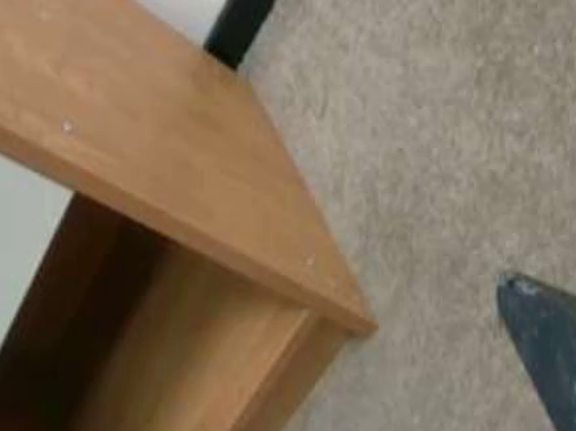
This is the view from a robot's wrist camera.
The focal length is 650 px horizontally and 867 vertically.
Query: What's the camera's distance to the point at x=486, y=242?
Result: 521 mm.
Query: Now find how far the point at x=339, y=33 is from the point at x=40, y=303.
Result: 438 mm.
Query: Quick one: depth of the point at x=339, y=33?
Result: 709 mm.
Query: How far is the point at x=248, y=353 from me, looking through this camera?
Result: 573 mm.
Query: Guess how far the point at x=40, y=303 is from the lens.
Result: 786 mm.
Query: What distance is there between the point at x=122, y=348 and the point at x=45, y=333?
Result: 160 mm.
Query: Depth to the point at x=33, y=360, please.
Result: 815 mm.
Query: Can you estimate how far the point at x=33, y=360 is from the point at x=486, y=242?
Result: 581 mm.
